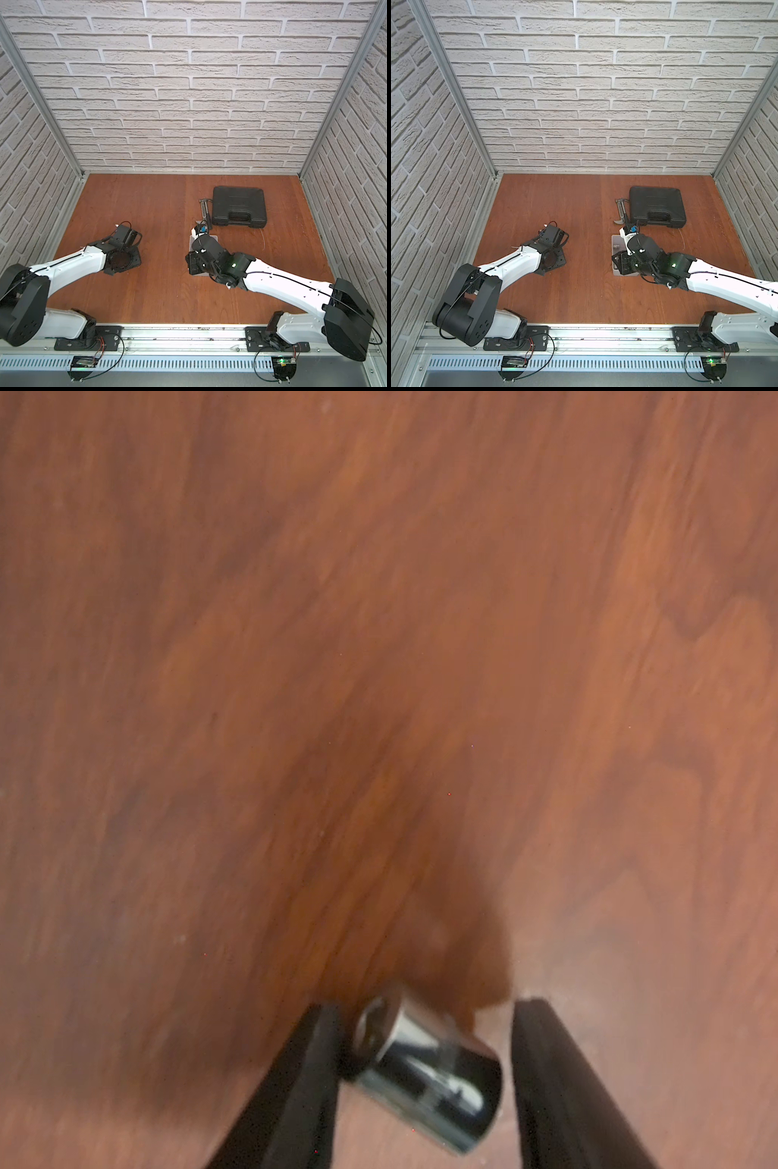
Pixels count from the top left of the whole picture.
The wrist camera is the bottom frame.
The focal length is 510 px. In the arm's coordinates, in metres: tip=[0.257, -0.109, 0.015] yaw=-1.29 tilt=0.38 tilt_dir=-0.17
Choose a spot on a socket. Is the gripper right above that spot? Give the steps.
Socket: at (427, 1073)
Spot straight below the gripper: (433, 1015)
Gap right in the picture: about -0.003 m
Gap up in the picture: about -0.001 m
Picture right, in the arm's axes = (cos(yaw), sin(yaw)) = (cos(-1.29), sin(-1.29)) = (0.277, -0.961)
Picture up, in the arm's axes = (-sin(yaw), cos(yaw)) = (0.961, 0.277)
Move = gap right * picture right + gap up * picture up = -0.003 * (0.277, -0.961) + (-0.001) * (0.961, 0.277) = (-0.002, 0.003) m
Goal = tip + move = (0.257, -0.109) + (-0.002, 0.003) = (0.255, -0.106) m
Length of the move = sqrt((-0.002)^2 + 0.003^2) = 0.004 m
Lined up (within 0.02 m)? 0.004 < 0.02, so yes
